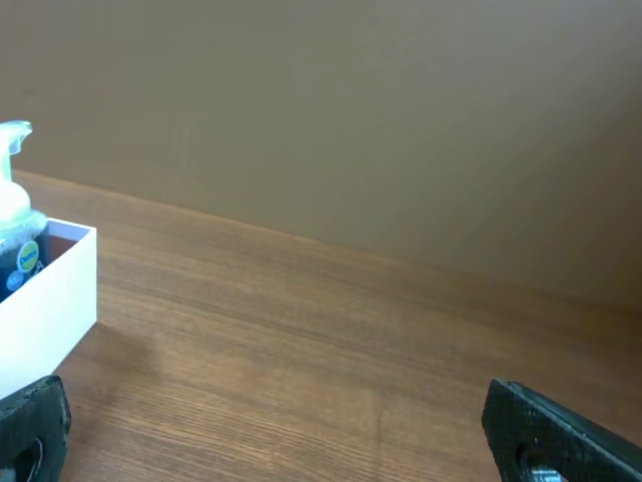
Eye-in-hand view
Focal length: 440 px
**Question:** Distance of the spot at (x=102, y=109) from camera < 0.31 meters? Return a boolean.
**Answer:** false

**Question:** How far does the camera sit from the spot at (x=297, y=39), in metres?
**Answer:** about 0.533 meters

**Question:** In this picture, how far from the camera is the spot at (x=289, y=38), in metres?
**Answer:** about 0.533 meters

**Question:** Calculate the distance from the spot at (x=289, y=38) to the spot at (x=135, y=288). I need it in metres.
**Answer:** about 0.350 meters

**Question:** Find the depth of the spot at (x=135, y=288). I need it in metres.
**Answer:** about 0.433 meters

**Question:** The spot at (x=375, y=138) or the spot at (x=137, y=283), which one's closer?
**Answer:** the spot at (x=137, y=283)

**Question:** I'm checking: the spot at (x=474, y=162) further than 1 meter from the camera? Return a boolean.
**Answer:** false

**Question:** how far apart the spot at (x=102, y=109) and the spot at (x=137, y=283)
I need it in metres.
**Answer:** about 0.292 meters

